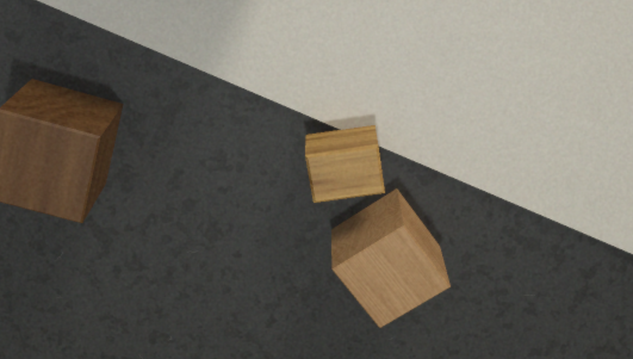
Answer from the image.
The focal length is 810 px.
Question: What distance separates the cube at column 53, row 150 from the camera? A rough figure will do.
Answer: Close to 363 mm.

Question: Judging from the image, how far is the block at column 343, row 163 from the cube at column 53, row 150? A rough figure will do.
Answer: 132 mm

Question: distance camera pixel column 582, row 161
A rough figure will do.
Answer: Pixel column 582, row 161 sits about 409 mm away.

Question: Find the distance between the block at column 343, row 163 and the camera. A rough figure will do.
Answer: The camera is 380 mm from the block at column 343, row 163.

Question: Between pixel column 136, row 231 and pixel column 200, row 288, how far is it? A rough figure will do.
Answer: ~47 mm

Question: Distance from camera to pixel column 397, row 8: does it exceed 500 mm?
Answer: no

Question: Which object lies further away from the lens, pixel column 318, row 16 or pixel column 200, row 288?
Answer: I'd go with pixel column 200, row 288.

